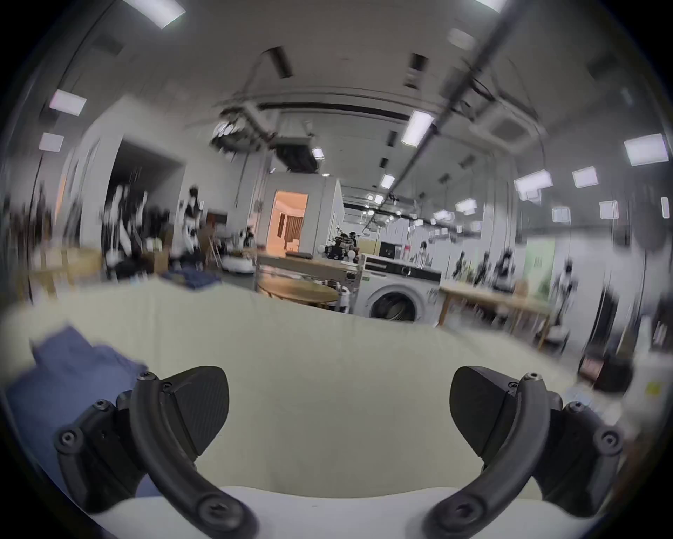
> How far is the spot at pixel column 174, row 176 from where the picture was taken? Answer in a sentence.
The distance from the camera to the spot at pixel column 174, row 176 is 334.8 cm.
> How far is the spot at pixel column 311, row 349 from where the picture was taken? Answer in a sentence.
The distance from the camera to the spot at pixel column 311, row 349 is 52.4 cm.
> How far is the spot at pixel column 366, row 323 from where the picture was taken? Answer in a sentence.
The distance from the camera to the spot at pixel column 366, row 323 is 84.6 cm.
